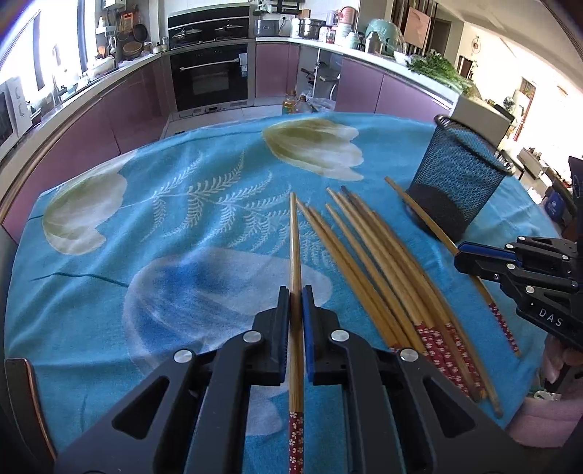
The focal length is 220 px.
Query: I'd like to know which is nearer the camera: the spot at pixel [333, 248] or the spot at pixel [150, 129]. Tell me briefly.
Result: Closer: the spot at pixel [333, 248]
Query: Determine the distance from the spot at pixel [329, 179] to the spot at pixel [160, 70]. Use centimeters. Tell me briefly.
Result: 220.3 centimetres or so.
Query: need distance the spot at pixel [114, 251] to the spot at pixel [150, 129]
Use centimeters. Tell me briefly.
Result: 162.8 centimetres
Query: Estimate how far the spot at pixel [174, 88] lies from the spot at pixel [378, 284] in the physical scene. Use centimeters. Tell me briefly.
Result: Best guess: 235.6 centimetres.
Query: Quick one: depth of the spot at pixel [329, 179]? Use centimeters. Tell me briefly.
Result: Depth: 22.2 centimetres.
Query: Distance from camera: which is greater, the spot at pixel [174, 88] or the spot at pixel [378, 284]? Tell me briefly.
Result: The spot at pixel [174, 88] is farther.
Query: Taking the spot at pixel [114, 251] as the reference, how far behind it is the spot at pixel [160, 70] in depth? Use centimeters. Tell me briefly.
Result: 120.0 centimetres farther.
